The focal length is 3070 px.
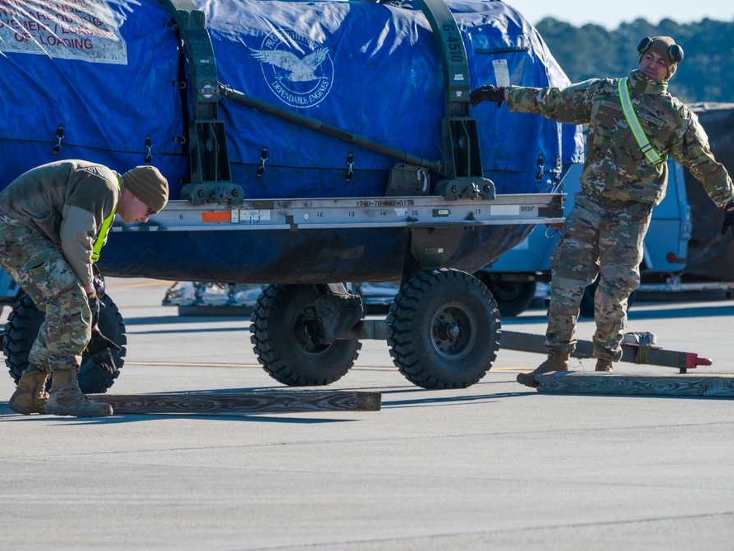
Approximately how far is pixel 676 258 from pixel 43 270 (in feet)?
84.6

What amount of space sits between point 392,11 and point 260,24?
159cm

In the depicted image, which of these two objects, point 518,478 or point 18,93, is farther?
point 18,93

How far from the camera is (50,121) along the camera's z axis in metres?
20.0

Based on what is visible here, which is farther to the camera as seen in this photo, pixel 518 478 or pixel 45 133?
pixel 45 133

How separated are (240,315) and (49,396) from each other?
2555 centimetres

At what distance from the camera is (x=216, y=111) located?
20812 mm

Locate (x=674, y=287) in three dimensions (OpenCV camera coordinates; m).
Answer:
(4.44, 0.17, 44.35)

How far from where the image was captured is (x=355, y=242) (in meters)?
22.5

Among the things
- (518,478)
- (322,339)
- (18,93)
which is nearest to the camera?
(518,478)

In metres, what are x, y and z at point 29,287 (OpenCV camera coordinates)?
(-1.95, 0.07, 17.75)

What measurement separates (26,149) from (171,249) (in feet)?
5.66

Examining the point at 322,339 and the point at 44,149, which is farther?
the point at 322,339

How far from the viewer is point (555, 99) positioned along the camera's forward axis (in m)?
21.3

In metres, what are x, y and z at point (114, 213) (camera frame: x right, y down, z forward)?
(-1.47, -0.36, 17.81)

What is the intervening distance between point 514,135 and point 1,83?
203 inches

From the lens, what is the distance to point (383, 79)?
22344mm

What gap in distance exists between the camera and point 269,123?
2158 centimetres

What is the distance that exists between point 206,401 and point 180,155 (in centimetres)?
263

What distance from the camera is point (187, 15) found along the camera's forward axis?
68.3 ft

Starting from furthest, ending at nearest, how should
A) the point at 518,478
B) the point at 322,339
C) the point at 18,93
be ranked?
the point at 322,339, the point at 18,93, the point at 518,478

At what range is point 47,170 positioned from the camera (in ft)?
57.9

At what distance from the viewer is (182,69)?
2095cm
